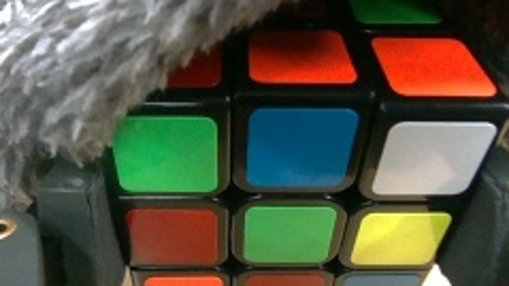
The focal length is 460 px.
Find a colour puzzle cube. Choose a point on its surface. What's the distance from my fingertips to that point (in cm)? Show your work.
Where the fingertips would meet: pixel (271, 137), depth: about 11.2 cm
Colour puzzle cube: pixel (294, 165), depth: about 7.5 cm
Ahead = object depth - fingertip depth = 7.5 - 11.2 = -3.7 cm
Right of the fingertips: about 0.1 cm
Down from the fingertips: about 0.2 cm
Distance = sqrt(ahead^2 + right^2 + down^2) = sqrt((-3.7)^2 + 0.1^2 + 0.2^2) = 3.7 cm
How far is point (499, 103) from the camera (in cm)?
6.8
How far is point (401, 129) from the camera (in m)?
0.070
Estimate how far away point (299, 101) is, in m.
0.068
